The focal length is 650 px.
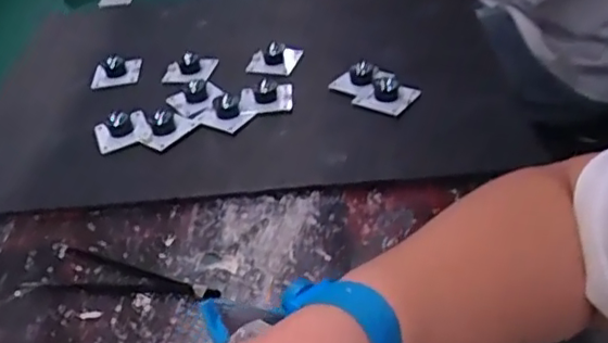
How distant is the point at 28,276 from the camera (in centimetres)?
44.0

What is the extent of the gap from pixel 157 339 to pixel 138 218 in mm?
115

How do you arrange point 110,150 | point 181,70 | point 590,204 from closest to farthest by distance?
point 590,204, point 110,150, point 181,70

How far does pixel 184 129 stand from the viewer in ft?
1.78

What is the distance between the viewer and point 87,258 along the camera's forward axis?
1.455 feet

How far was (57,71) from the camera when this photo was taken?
667 millimetres

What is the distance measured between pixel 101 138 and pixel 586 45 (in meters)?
0.68

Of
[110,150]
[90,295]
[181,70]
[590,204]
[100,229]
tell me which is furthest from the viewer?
[181,70]

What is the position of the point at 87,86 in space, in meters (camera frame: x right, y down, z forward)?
(-0.210, -0.083, 0.629)

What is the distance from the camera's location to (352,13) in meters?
0.78

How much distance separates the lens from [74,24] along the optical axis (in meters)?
0.74

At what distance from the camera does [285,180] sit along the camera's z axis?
48.4cm

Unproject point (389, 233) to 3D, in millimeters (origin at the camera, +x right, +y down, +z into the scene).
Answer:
(57, 42, 434)

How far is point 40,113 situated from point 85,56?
0.266 ft

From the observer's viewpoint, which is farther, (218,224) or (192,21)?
(192,21)

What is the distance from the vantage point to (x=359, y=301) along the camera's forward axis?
0.818ft

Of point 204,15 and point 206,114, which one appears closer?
point 206,114

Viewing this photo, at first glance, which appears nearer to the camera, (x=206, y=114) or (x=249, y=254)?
(x=249, y=254)

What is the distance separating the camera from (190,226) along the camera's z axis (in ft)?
1.51

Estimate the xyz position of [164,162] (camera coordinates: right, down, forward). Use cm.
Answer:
(-11.1, -0.7, 51.5)

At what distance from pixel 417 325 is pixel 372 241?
13.8cm

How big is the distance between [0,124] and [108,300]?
0.30 m

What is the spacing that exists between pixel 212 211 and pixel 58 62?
32.0 centimetres
